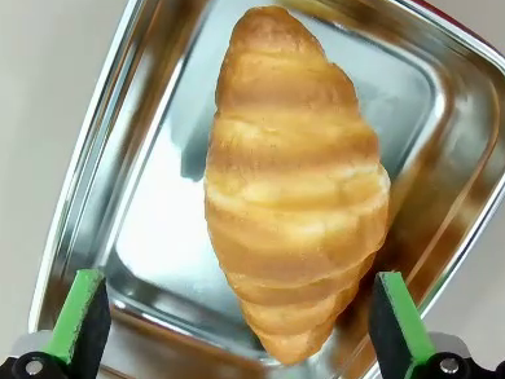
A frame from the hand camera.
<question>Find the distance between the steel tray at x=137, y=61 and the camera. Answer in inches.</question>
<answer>5.6 inches.</answer>
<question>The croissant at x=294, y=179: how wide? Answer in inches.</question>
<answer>2.5 inches.</answer>
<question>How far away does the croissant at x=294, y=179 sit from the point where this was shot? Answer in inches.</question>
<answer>5.7 inches.</answer>
